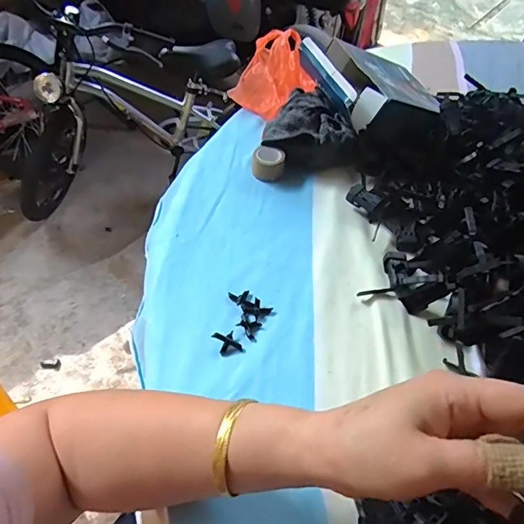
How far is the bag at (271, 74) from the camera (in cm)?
64.6
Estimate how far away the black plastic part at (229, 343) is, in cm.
39.0
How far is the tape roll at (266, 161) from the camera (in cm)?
53.8
